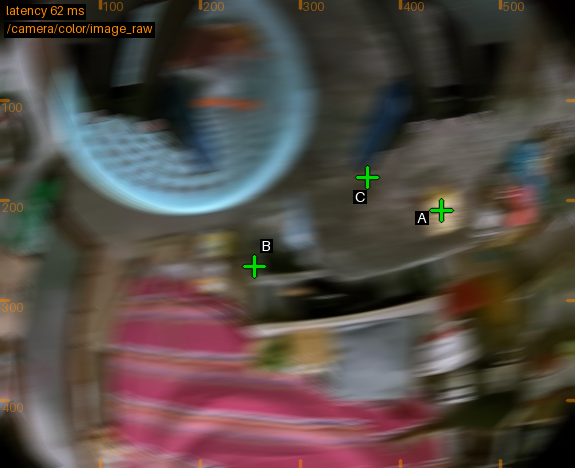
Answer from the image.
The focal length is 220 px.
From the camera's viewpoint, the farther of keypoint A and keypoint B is keypoint B.
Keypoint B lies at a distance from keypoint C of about 66cm.
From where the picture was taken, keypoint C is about 23cm away.
